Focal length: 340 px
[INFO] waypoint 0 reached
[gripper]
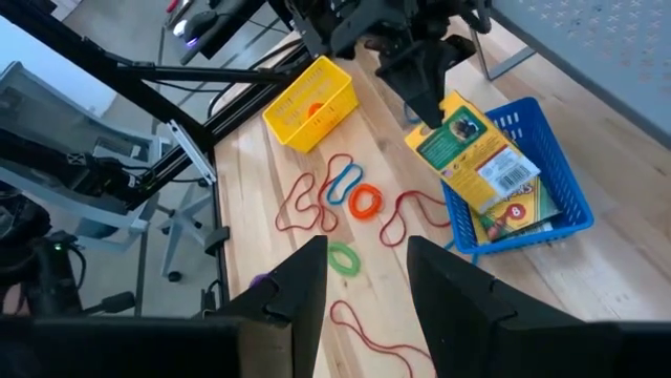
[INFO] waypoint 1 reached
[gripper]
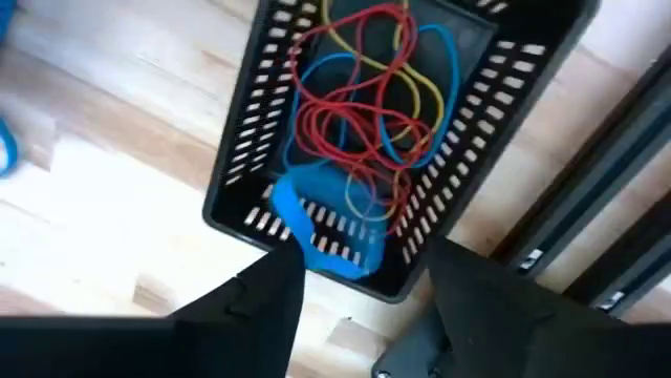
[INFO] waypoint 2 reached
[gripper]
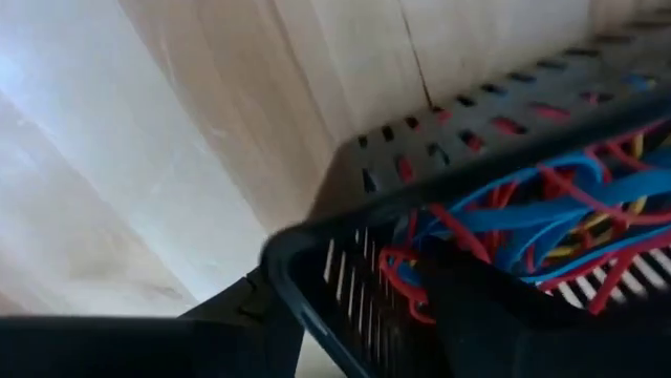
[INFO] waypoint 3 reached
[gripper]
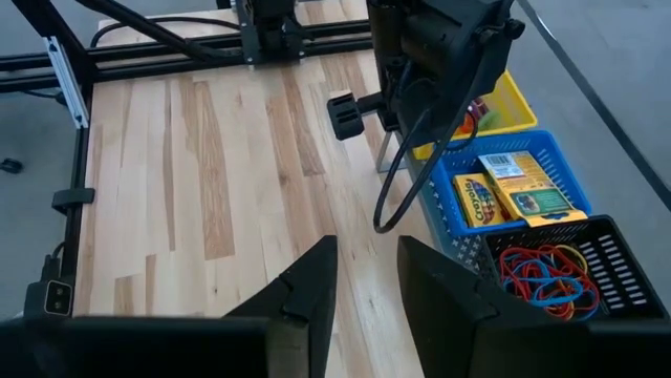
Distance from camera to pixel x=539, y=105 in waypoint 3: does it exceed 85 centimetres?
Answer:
yes
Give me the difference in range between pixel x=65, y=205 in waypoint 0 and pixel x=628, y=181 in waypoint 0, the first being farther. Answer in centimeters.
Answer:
100.0 centimetres
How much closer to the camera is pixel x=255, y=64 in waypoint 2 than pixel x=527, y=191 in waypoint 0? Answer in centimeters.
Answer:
25.5 centimetres
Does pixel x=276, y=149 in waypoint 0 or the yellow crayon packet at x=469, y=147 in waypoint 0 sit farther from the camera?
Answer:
pixel x=276, y=149 in waypoint 0
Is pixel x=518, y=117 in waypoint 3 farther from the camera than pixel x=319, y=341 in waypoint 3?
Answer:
yes
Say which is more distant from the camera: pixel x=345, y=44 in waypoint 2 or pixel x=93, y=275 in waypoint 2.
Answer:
pixel x=93, y=275 in waypoint 2
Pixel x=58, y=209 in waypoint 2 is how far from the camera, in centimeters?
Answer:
11.5 centimetres
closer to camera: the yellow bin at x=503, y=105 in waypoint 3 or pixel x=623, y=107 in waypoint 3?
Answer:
the yellow bin at x=503, y=105 in waypoint 3
